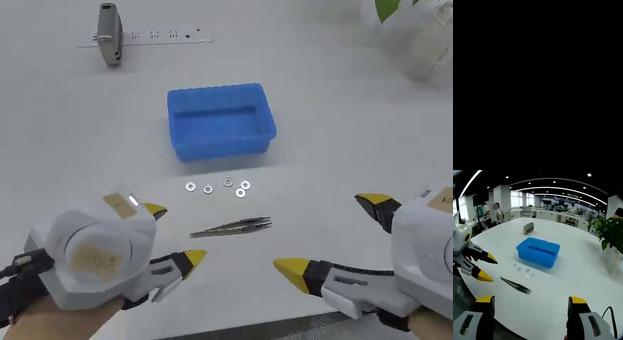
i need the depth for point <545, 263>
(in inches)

11.3

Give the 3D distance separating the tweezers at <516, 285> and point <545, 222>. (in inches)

34.7

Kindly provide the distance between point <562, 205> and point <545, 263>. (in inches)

221.5

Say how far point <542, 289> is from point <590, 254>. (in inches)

15.5

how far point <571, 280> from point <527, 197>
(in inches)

276.5

